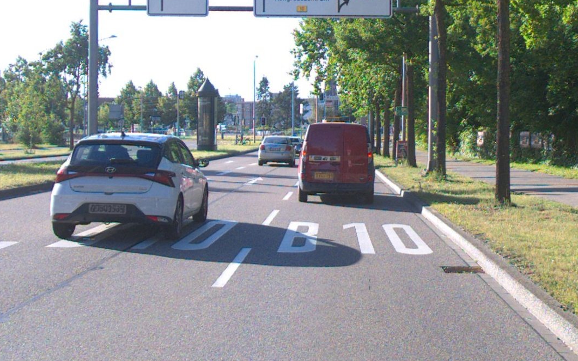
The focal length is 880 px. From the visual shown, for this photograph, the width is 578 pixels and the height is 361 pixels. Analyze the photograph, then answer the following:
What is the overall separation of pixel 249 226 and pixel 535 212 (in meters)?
5.12

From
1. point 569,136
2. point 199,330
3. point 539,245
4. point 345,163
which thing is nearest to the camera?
point 199,330

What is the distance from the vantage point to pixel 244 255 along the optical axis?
1102 centimetres

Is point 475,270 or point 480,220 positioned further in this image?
point 480,220

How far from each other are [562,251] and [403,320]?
145 inches

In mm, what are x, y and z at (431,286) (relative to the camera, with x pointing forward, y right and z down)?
(8985, 1461, 1034)

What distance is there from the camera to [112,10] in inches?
1264

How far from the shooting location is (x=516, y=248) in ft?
34.2

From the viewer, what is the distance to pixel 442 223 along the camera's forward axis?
49.3ft

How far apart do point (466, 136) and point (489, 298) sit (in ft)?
157

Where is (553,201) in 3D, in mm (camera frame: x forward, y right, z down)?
(17363, 5305, 408)

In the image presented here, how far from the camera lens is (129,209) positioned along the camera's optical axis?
11519 mm

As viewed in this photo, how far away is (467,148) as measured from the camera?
5572cm

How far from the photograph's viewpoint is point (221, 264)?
1012 centimetres

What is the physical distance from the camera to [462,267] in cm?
1027

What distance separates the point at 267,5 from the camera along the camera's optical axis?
3171 cm

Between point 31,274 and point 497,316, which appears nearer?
point 497,316

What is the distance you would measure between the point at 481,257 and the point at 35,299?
542cm

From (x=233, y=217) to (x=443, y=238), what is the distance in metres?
4.19

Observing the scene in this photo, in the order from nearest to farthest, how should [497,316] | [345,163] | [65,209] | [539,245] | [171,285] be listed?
[497,316]
[171,285]
[539,245]
[65,209]
[345,163]

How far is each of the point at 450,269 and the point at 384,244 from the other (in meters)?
2.27

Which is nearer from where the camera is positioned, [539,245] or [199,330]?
[199,330]

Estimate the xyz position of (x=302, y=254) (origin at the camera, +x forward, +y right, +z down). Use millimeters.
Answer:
(11144, 176, 882)
